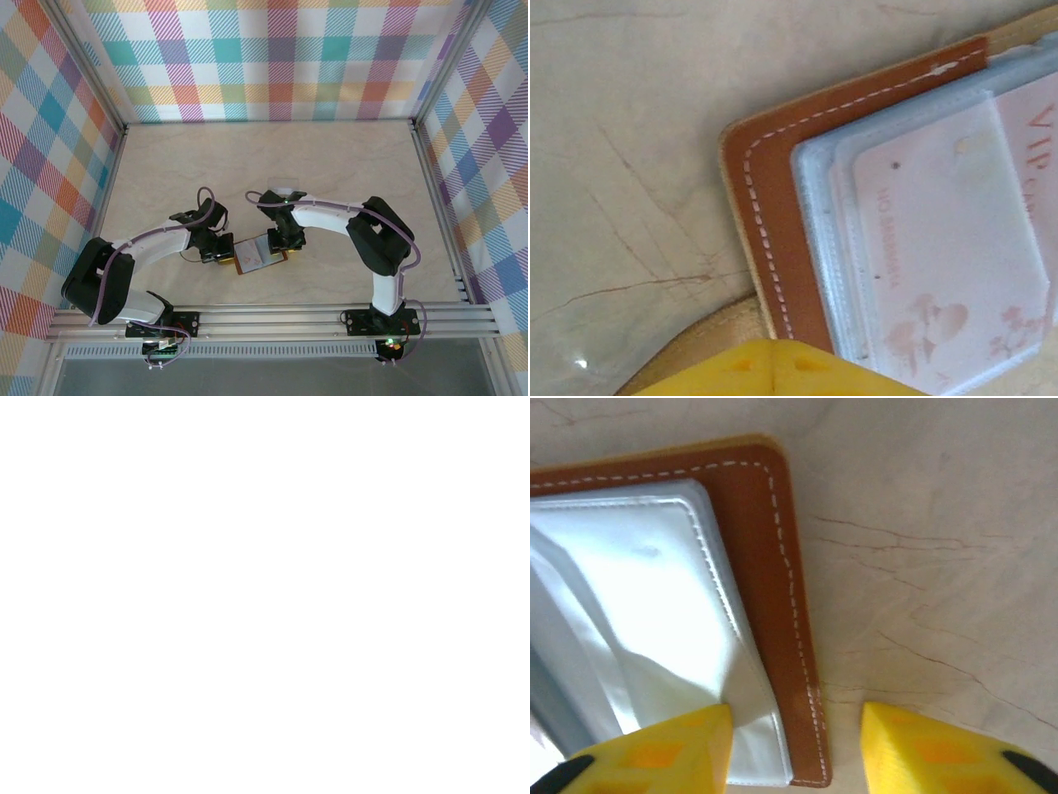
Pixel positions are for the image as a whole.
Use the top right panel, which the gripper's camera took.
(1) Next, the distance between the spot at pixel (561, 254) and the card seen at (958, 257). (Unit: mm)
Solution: Straight line: 76 mm.
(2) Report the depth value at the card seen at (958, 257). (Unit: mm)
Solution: Depth: 98 mm.
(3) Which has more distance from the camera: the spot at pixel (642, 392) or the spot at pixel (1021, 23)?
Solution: The spot at pixel (1021, 23) is the more distant one.
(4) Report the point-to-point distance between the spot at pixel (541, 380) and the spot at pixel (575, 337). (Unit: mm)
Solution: 11 mm
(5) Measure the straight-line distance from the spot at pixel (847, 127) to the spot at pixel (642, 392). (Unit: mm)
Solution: 52 mm
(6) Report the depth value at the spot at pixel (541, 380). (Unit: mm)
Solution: It's roughly 91 mm from the lens.
